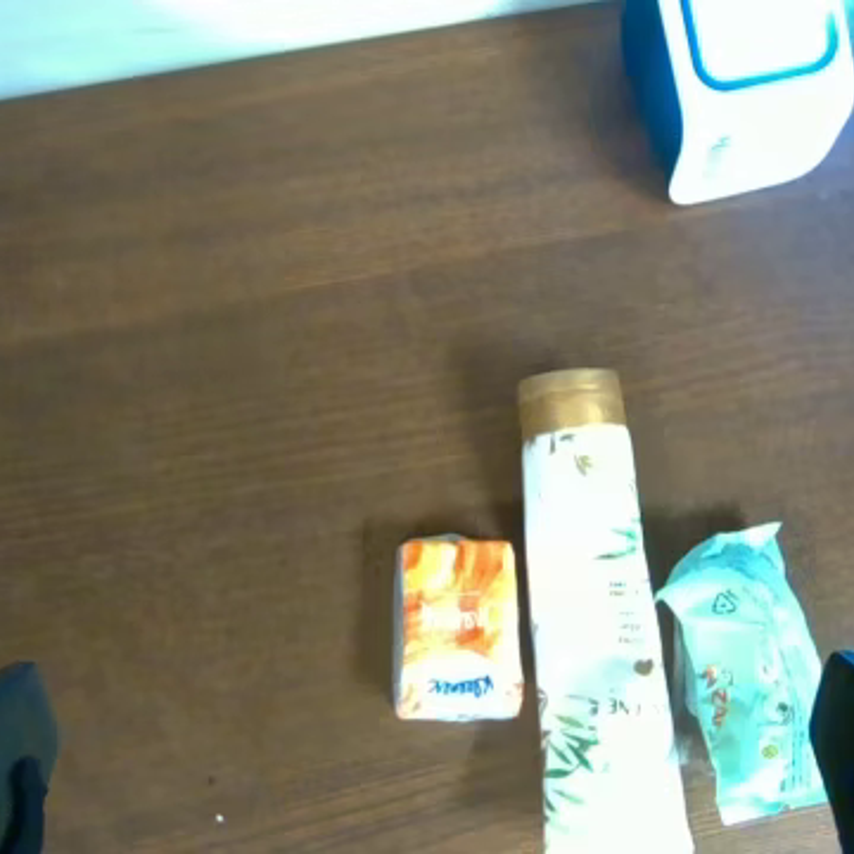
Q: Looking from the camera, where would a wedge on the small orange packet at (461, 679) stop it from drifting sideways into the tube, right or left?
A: right
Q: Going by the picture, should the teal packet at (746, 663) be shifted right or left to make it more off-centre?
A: right
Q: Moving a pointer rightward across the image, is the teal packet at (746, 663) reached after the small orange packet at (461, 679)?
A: yes
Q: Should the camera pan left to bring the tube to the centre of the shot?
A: no
